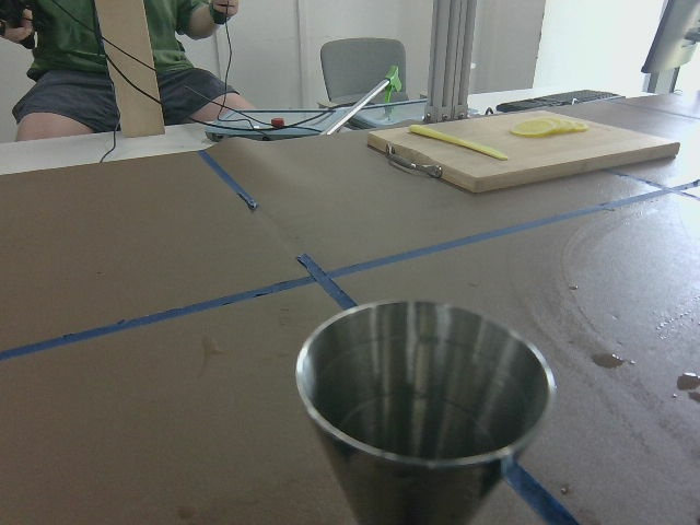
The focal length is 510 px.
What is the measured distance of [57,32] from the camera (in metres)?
1.41

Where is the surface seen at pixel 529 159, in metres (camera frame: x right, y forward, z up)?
(0.202, 0.573, 0.120)

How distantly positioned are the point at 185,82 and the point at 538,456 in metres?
1.52

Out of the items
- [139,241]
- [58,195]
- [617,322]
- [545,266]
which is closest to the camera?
[617,322]

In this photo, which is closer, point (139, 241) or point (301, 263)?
point (301, 263)

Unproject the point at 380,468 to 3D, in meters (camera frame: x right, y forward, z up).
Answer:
(0.006, 0.112, -0.045)

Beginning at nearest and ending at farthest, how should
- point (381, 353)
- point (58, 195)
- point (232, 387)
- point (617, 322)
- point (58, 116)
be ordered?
point (381, 353)
point (232, 387)
point (617, 322)
point (58, 195)
point (58, 116)

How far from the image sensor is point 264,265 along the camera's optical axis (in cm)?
38.7

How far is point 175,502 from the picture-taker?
0.669 ft

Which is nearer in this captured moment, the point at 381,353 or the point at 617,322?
the point at 381,353

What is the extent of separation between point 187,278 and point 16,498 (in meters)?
0.18

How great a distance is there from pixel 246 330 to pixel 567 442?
0.18 meters

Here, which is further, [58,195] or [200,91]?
[200,91]

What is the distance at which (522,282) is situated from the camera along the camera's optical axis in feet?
1.18

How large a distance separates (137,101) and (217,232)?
880 mm

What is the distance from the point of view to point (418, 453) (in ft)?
0.51

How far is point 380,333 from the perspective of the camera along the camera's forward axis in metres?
0.14

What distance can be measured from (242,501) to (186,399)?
71mm

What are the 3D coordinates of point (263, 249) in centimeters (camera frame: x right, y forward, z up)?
(-7.1, 41.0, 1.2)

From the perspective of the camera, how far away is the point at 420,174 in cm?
58.1

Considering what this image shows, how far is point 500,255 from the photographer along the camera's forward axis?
1.302 feet

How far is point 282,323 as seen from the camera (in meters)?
0.32

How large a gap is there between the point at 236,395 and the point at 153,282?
0.474 ft
